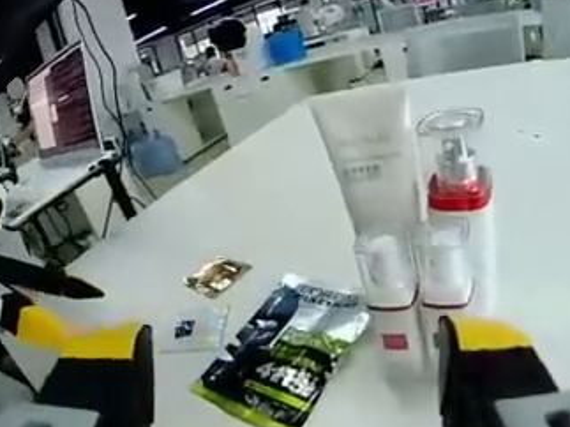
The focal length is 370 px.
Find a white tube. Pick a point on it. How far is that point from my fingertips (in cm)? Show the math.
Where the fingertips would meet: at (325, 311), depth ~ 12.8 cm
White tube: at (366, 120), depth ~ 21.3 cm
Ahead = object depth - fingertip depth = 21.3 - 12.8 = 8.5 cm
Right of the fingertips ~ 3.0 cm
Down from the fingertips ~ -7.8 cm
Distance = sqrt(ahead**2 + right**2 + down**2) = sqrt(8.5**2 + 3.0**2 + (-7.8)**2) = 11.9 cm
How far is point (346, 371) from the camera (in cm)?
24.4
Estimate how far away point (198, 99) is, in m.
3.957
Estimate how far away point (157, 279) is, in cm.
45.0
